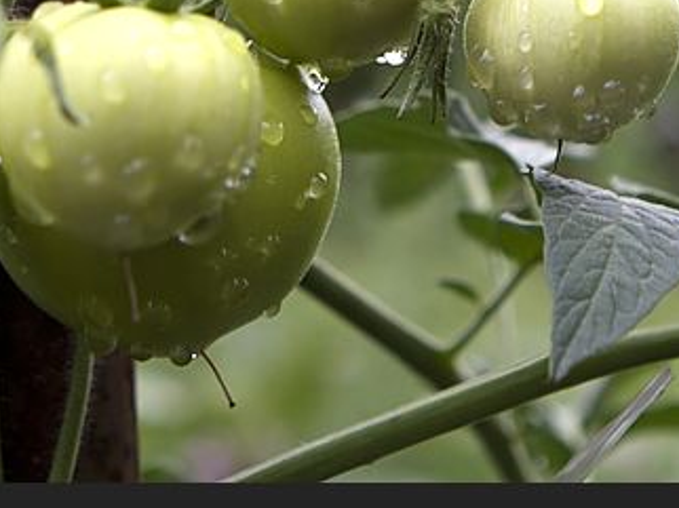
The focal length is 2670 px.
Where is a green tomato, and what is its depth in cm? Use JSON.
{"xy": [192, 262], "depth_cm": 43.4}
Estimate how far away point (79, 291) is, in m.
0.432
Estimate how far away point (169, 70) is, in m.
0.397
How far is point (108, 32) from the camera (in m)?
0.398
